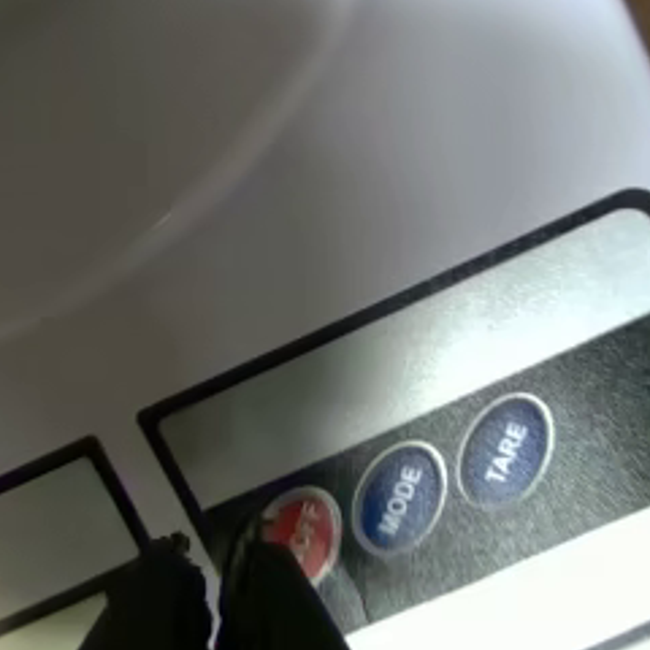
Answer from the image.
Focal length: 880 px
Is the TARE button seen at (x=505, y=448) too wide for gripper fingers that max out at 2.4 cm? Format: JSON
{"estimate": false}

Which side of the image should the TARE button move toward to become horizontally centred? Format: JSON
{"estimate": "left"}

